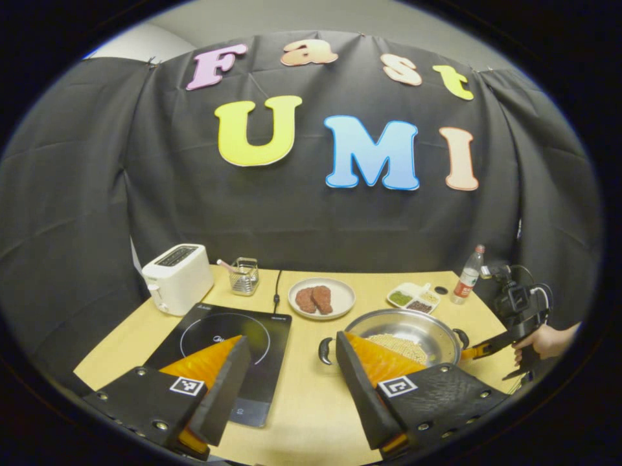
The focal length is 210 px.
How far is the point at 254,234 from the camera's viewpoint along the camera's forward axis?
82.6 centimetres

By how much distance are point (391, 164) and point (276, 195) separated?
468 mm

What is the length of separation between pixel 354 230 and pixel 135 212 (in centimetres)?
108.3

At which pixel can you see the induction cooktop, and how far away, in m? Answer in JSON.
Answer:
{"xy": [269, 364], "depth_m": 0.336}

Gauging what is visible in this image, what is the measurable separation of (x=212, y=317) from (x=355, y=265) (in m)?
0.609

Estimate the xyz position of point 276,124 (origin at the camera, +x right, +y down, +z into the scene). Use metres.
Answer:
(-0.122, -0.470, 0.679)

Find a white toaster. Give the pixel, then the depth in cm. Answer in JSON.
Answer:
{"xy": [177, 279], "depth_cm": 47.9}

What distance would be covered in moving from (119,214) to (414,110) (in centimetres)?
143.1

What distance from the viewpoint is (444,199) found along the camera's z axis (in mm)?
760

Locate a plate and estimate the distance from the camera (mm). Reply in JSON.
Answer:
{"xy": [321, 299], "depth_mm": 619}

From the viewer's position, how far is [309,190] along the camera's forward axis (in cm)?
76.7

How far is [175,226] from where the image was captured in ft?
2.678

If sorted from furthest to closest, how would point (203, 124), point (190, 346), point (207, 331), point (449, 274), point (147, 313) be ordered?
point (449, 274)
point (203, 124)
point (147, 313)
point (207, 331)
point (190, 346)

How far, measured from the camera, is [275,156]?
0.719 m

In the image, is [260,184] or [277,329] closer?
[277,329]

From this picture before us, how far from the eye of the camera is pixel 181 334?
0.371 m

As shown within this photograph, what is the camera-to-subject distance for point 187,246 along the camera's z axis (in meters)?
0.653

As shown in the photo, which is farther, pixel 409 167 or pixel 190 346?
pixel 409 167

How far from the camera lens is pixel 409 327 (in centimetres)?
45.2

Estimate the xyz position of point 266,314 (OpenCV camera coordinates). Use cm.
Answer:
(-11.4, 24.4, 49.9)

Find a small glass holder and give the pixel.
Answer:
(245, 277)
